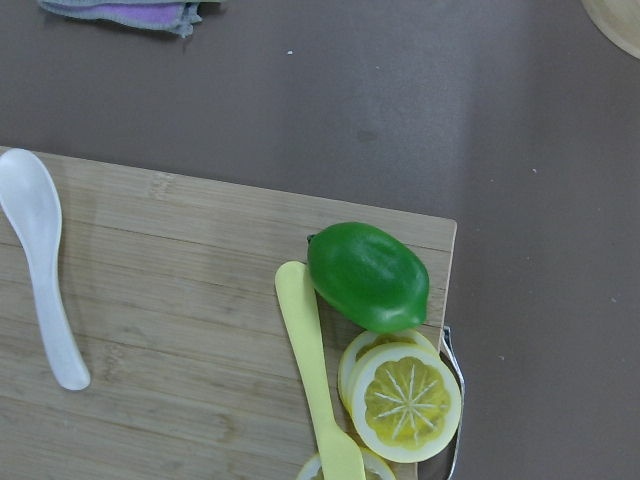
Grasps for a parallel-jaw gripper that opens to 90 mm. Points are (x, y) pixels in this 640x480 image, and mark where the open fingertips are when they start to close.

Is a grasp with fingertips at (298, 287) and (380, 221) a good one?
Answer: Yes

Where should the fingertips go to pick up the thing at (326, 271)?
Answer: [[288, 257], [444, 300]]

